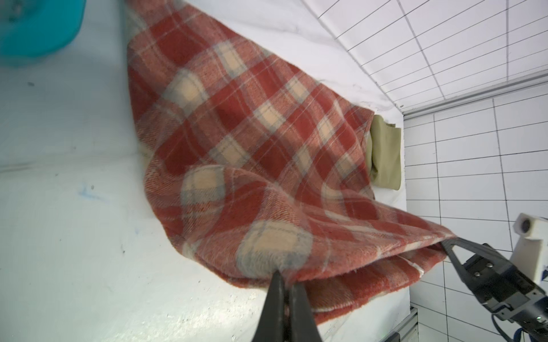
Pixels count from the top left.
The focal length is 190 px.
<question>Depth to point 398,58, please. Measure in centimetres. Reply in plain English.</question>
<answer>Looks like 56.1 centimeters.</answer>
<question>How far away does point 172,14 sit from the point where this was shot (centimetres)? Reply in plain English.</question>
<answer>I'd estimate 22.0 centimeters.</answer>
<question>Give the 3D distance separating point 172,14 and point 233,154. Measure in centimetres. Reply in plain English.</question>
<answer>The distance is about 16.4 centimeters.</answer>
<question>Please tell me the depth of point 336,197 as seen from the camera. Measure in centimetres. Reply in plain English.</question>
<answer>I'd say 35.9 centimeters.</answer>
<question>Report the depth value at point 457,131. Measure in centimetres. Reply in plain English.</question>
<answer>Maybe 68.9 centimeters.</answer>
